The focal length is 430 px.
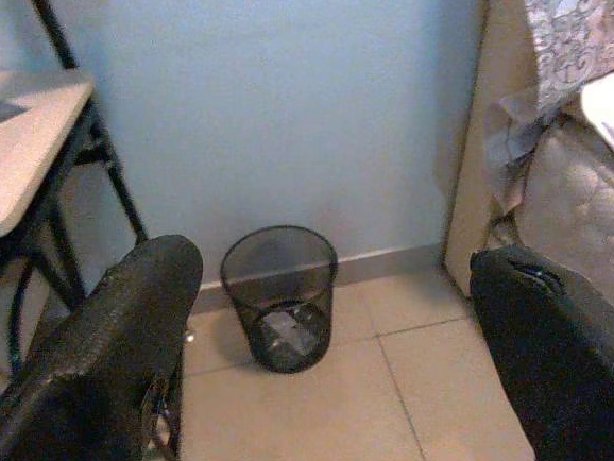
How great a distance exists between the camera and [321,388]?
3.106 feet

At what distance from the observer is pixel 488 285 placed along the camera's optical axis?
9.1cm

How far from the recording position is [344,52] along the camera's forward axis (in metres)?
0.79

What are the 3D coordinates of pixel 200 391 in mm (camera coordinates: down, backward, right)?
(357, -961, -237)

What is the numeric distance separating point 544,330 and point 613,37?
79.2 centimetres

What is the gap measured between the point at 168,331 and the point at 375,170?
2.916ft

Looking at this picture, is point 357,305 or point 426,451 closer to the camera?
point 426,451

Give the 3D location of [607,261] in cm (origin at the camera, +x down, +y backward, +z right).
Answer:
(4.5, -63.2, 43.0)

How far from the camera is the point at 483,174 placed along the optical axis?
0.83 meters

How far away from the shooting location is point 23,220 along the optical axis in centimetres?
46.2

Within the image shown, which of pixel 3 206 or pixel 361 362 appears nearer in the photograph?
pixel 3 206

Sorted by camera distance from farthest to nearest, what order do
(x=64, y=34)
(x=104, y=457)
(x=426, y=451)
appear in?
(x=426, y=451), (x=64, y=34), (x=104, y=457)

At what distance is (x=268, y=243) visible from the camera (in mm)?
999

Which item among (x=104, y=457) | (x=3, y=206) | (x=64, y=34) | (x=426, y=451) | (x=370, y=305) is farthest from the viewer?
(x=370, y=305)

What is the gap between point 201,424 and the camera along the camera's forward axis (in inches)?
35.68

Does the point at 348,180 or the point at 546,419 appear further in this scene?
the point at 348,180

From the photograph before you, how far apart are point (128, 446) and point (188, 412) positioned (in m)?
0.96

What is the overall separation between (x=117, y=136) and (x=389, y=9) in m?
0.53

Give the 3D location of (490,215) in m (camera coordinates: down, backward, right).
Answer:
(-0.030, -0.885, 0.369)

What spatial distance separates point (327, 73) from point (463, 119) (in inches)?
12.13

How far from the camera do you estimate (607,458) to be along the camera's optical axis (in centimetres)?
6.1

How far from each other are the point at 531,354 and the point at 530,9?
674mm

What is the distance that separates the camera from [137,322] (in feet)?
0.22
